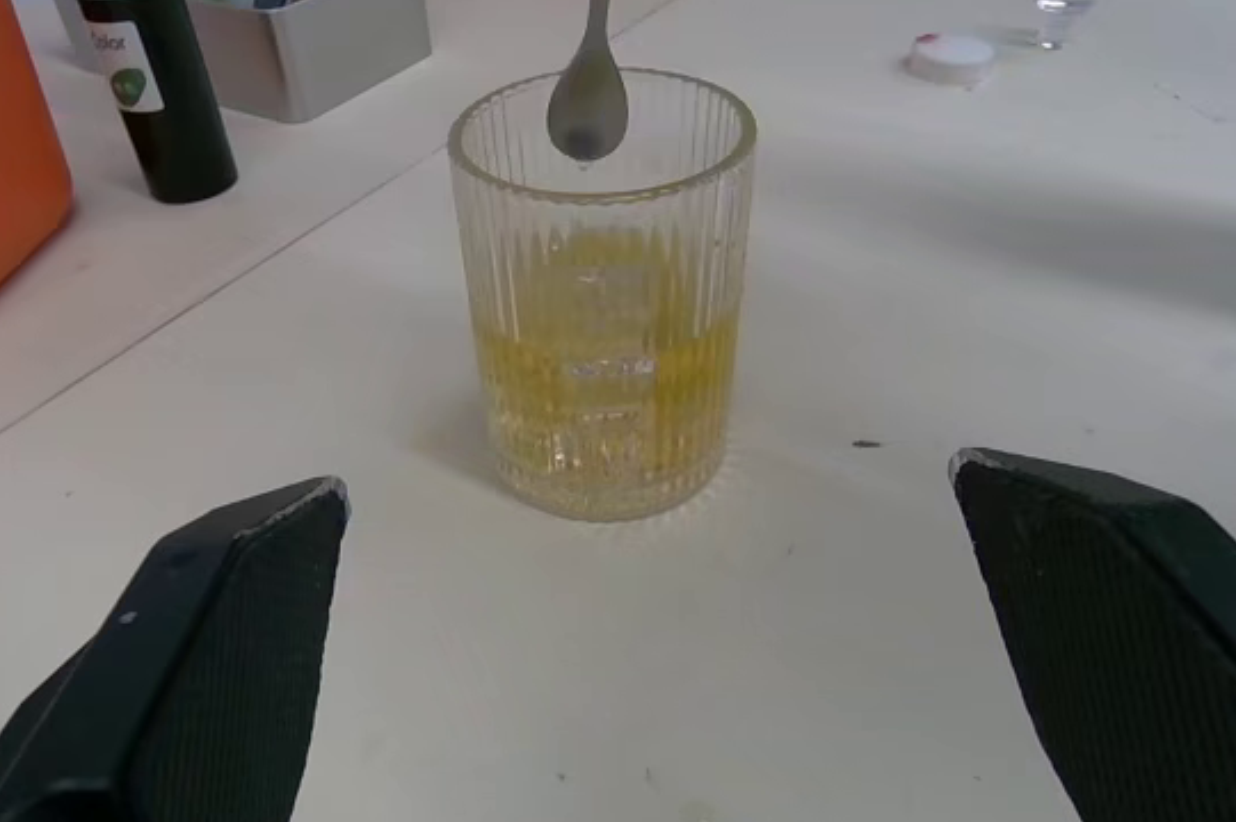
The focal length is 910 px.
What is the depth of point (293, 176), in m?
0.40
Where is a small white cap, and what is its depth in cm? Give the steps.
Location: (942, 58)
Edges: (911, 55), (993, 64)
Size in the image = sqrt((993 - 911)^2 + (64 - 55)^2) = 82 px
Physical size ≈ 3.7 cm
Distance = focal length * physical size / size in the image = 910 * 3.7 / 82 = 41.1 cm
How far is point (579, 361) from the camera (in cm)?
19.9
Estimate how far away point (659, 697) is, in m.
0.20
